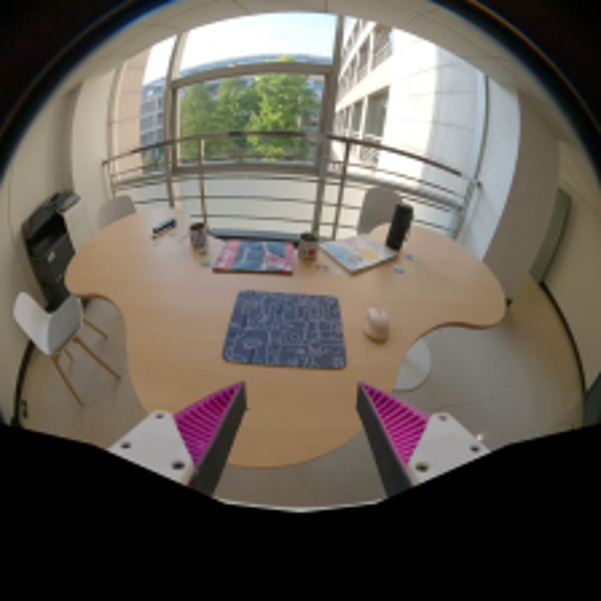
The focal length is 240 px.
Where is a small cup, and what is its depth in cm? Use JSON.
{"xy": [197, 234], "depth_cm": 83.9}
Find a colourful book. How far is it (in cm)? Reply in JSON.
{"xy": [256, 256], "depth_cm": 85.3}
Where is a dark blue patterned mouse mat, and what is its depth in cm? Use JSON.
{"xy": [283, 331], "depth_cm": 61.2}
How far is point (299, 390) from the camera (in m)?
0.49
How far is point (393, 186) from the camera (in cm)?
193.8
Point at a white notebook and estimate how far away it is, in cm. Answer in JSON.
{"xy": [358, 253], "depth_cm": 91.8}
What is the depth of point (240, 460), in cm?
36.4
